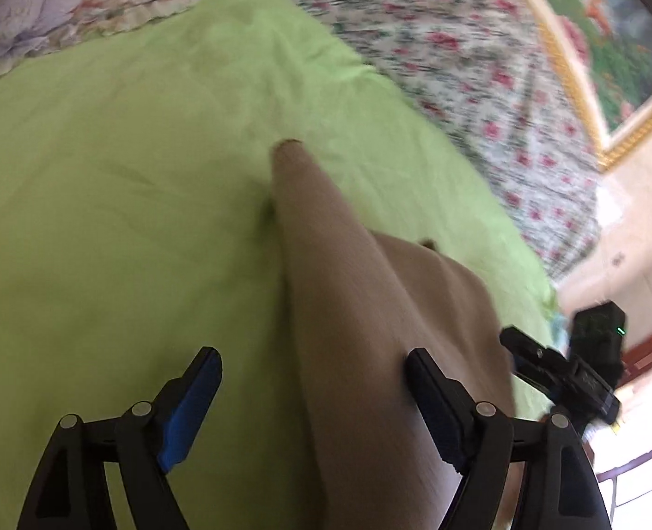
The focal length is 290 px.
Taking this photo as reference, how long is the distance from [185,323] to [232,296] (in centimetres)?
3.1

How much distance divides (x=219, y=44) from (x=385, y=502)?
1.269 ft

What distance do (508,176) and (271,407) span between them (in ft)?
1.838

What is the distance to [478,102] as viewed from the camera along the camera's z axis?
1.148 feet

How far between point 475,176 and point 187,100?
48.2cm

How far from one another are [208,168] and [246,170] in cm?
3.1

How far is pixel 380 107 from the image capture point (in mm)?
359

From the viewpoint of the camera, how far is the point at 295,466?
0.387 feet

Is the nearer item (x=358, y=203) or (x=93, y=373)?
(x=93, y=373)

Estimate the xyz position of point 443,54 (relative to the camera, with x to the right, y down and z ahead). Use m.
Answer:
(0.176, -0.309, 0.308)

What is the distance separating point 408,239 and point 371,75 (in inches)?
9.83

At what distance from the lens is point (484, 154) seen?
42.2 centimetres

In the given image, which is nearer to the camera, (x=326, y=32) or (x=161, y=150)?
(x=161, y=150)

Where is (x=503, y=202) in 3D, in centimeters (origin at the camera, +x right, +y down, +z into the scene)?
(37.8, -13.4, 50.9)

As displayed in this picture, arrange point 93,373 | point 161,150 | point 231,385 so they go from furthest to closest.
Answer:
point 161,150 > point 231,385 > point 93,373

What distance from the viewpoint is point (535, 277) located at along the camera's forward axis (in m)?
0.669

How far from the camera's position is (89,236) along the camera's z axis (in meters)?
0.104

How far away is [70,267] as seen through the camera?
92mm

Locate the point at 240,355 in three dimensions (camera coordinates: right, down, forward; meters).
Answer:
(-0.042, 0.045, 0.133)

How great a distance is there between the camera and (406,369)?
0.368 ft

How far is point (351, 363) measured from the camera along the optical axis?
0.361 feet

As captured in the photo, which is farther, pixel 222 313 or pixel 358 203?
pixel 358 203

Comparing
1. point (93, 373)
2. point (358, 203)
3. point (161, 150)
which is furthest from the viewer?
point (358, 203)
